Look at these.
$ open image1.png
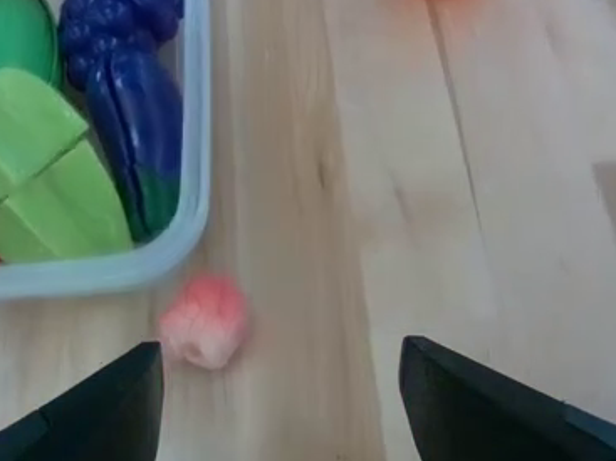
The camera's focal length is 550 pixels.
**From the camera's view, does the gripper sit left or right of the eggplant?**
Right

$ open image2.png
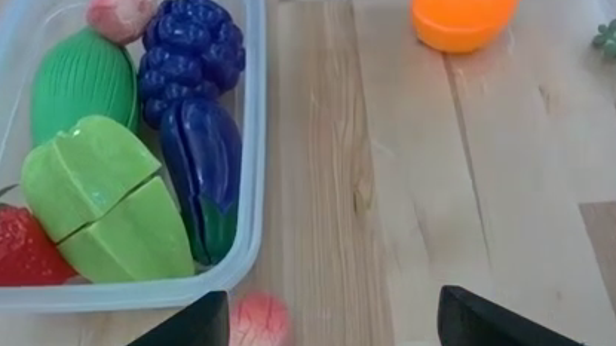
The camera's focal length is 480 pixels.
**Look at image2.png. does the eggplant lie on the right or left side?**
Left

